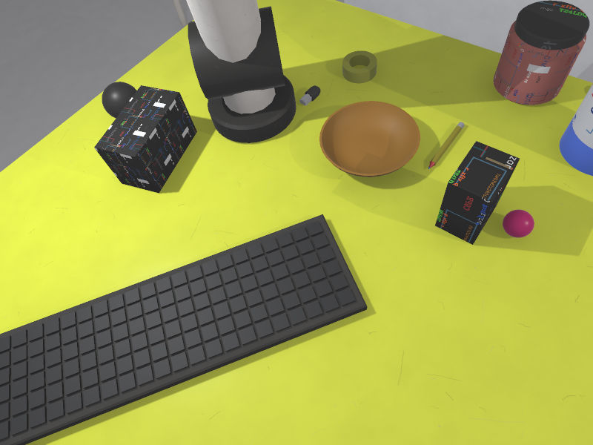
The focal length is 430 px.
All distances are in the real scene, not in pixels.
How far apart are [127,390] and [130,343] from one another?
5.0cm

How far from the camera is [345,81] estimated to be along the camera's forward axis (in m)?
0.67

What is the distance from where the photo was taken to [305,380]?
1.460 feet

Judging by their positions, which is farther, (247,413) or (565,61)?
(565,61)

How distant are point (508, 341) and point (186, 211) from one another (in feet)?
1.36

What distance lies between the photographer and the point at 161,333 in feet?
1.55

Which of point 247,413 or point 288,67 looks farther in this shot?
point 288,67

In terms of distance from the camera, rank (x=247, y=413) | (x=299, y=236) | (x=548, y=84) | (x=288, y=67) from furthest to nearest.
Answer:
(x=288, y=67)
(x=548, y=84)
(x=299, y=236)
(x=247, y=413)

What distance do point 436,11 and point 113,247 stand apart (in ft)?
3.08

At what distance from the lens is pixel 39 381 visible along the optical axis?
0.46 metres

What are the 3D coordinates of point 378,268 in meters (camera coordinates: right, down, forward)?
(0.095, 0.053, 0.501)

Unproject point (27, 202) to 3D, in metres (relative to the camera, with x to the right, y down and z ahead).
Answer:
(-0.386, -0.029, 0.619)

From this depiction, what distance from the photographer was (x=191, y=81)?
717 mm

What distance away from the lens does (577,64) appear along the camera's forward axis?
3.081 feet

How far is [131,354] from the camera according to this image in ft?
1.53

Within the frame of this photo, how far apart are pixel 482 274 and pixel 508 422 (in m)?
0.15

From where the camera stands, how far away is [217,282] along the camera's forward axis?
497mm

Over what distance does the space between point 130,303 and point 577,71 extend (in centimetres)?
102.2

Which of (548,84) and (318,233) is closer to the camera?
(318,233)

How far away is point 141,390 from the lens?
0.45m

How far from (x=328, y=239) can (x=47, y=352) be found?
342 mm

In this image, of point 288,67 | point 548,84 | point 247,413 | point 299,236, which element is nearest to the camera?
point 247,413

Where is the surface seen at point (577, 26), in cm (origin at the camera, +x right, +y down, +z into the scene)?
(34.2, -23.9, 52.3)
